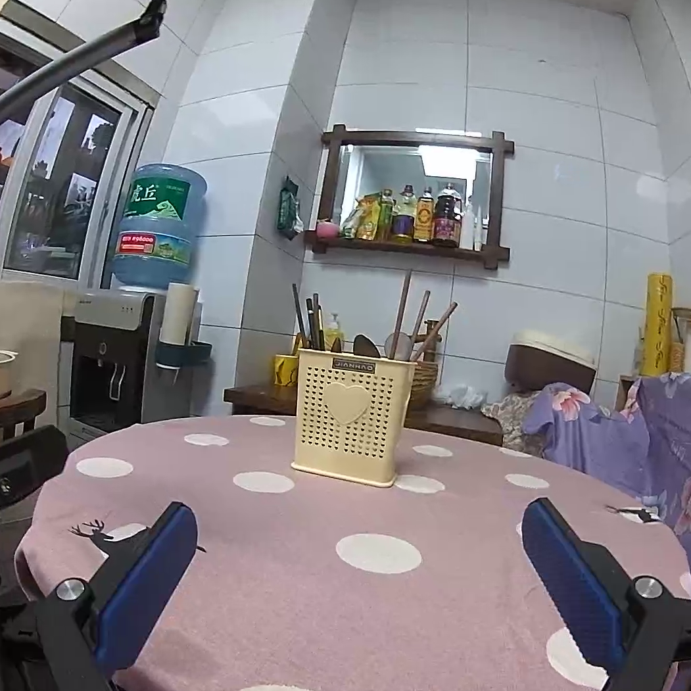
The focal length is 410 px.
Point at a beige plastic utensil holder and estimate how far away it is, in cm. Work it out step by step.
Location: (353, 400)
Opposite edges: (297, 411), (402, 425)
Apparent size = √((402 - 297)² + (425 - 411)²) = 106 px
Real size ≈ 13.2 cm
Distance = focal length · real size / apparent size = 410 · 13.2 / 106 = 51.1 cm
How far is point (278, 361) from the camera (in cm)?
140.8
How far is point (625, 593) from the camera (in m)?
0.064
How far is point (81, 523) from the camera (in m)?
0.259
